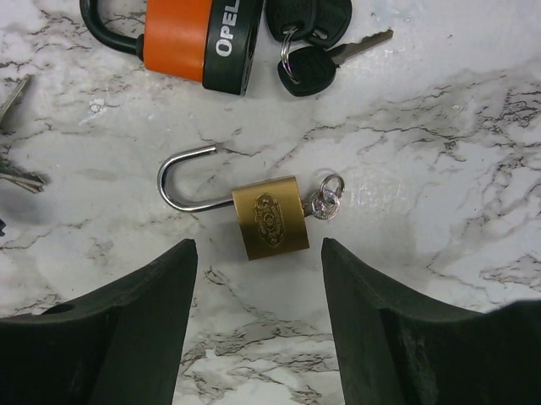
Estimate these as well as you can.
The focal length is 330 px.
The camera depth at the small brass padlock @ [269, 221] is 6.3 in.
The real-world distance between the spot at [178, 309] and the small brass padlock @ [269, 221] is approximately 2.4 in.
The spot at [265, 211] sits 6.2 in from the camera.
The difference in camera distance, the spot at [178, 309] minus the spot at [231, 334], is -2.8 in.
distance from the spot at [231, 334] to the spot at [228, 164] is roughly 3.9 in
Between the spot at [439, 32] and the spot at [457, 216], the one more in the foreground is the spot at [439, 32].
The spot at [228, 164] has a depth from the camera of 6.4 in.
